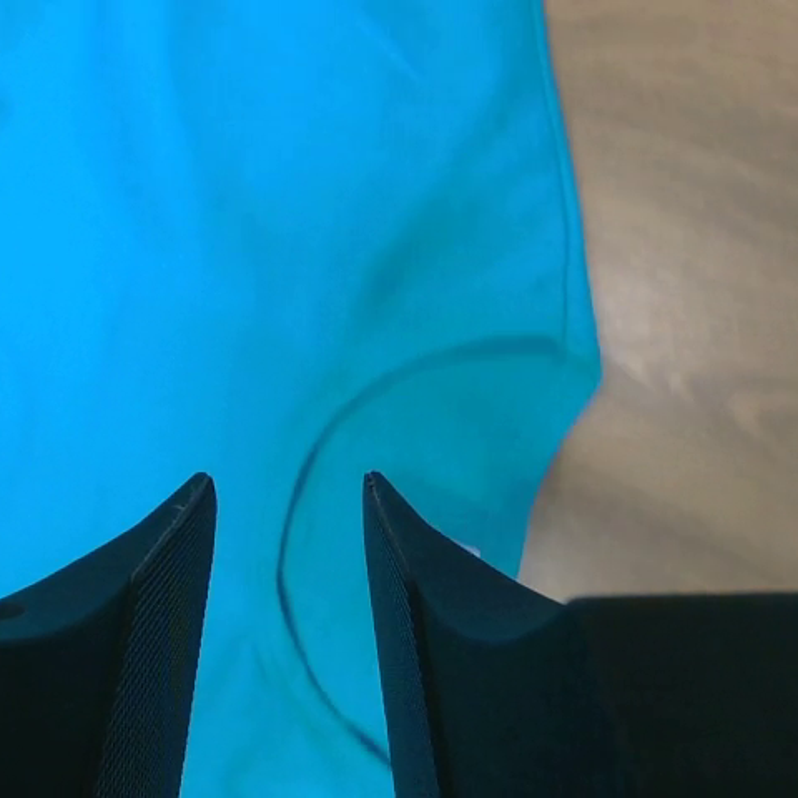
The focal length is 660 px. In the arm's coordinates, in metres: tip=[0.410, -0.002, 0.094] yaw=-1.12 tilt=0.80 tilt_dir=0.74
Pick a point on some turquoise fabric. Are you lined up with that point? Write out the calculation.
Turquoise fabric: pixel (110, 248)
Going straight down, the gripper lands at: (359, 435)
Error right in the image ≈ -0.090 m
Error up in the image ≈ 0.067 m
Image right, in the arm's axes = (cos(yaw), sin(yaw)) = (cos(-1.12), sin(-1.12)) = (0.436, -0.900)
Image up, in the arm's axes = (-sin(yaw), cos(yaw)) = (0.900, 0.436)
Move = error right * image right + error up * image up = -0.090 * (0.436, -0.900) + 0.067 * (0.900, 0.436) = (0.021, 0.110) m
New position = tip + move = (0.410, -0.002) + (0.021, 0.110) = (0.431, 0.108) m
Distance to move = sqrt(0.021^2 + 0.110^2) = 0.112 m
Lined up (within 0.02 m)? 0.112 >= 0.02, so no
